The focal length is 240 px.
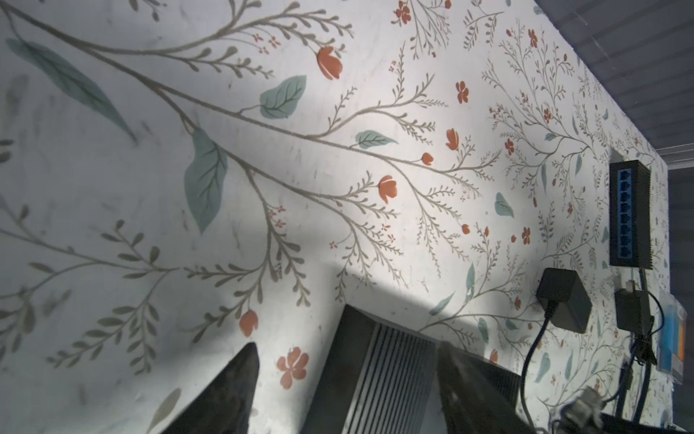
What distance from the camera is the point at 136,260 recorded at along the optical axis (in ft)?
0.30

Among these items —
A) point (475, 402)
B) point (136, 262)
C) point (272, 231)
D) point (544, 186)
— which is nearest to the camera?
point (475, 402)

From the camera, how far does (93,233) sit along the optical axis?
86 millimetres

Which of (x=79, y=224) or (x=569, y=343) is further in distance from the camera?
(x=569, y=343)

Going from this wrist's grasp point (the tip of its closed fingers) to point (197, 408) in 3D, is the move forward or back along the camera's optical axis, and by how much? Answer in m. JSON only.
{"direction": "back", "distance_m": 0.031}

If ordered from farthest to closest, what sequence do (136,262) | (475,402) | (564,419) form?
(564,419) > (136,262) > (475,402)

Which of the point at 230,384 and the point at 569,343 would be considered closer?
the point at 230,384

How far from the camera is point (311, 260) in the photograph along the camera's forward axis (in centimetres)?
12.7

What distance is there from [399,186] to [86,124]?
0.479 ft

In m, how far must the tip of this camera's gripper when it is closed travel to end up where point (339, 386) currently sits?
0.03

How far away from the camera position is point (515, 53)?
23.7cm

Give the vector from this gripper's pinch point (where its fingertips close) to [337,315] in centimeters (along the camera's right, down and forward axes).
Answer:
(-0.5, -0.1, 3.9)

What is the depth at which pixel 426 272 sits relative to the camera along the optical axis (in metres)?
0.17

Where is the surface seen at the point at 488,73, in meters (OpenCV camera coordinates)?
(0.123, -0.117, 0.213)

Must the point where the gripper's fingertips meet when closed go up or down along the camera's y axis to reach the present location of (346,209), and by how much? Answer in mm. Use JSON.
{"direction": "up", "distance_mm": 54}

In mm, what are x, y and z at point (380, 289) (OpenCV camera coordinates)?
(20, 41, 147)

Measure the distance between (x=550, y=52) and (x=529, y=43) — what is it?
4.7 cm

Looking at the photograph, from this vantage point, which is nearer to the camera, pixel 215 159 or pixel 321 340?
pixel 215 159

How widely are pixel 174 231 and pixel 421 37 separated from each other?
0.623 ft

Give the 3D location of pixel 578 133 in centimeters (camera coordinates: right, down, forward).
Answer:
(29.1, -9.8, 30.7)

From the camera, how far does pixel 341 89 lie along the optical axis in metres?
0.14

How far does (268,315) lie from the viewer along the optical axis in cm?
11.5

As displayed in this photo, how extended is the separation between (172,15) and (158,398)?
0.469ft

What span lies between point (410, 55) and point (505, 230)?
0.523 feet

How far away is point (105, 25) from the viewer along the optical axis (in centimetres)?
9.0

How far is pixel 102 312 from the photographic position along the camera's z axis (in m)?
0.09

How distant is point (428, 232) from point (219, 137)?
0.14 metres
